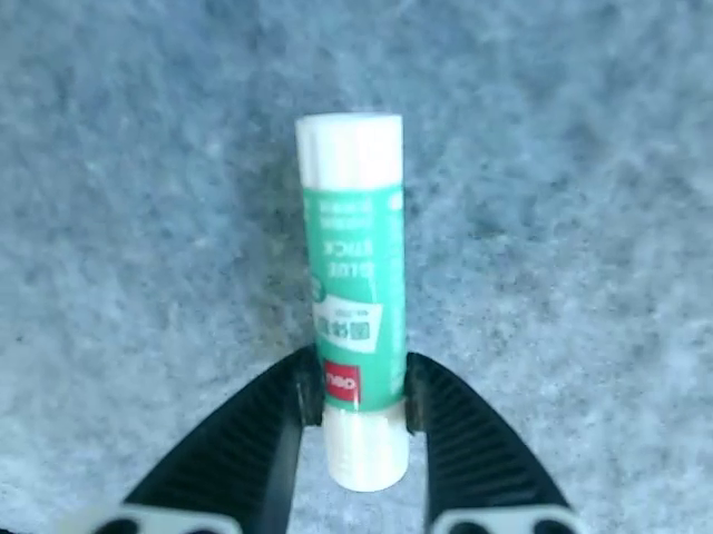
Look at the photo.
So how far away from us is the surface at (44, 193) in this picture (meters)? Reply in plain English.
Relative to the camera, the surface at (44, 193) sits at a depth of 0.12 m.
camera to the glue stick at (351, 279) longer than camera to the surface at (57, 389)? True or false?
false
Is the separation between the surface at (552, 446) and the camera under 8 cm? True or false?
false
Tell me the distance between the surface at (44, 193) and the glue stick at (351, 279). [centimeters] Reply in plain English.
The distance separating the surface at (44, 193) and the glue stick at (351, 279) is roughly 8 cm.
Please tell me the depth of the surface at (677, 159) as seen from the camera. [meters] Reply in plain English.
Measured from the camera, the surface at (677, 159) is 0.11 m away.
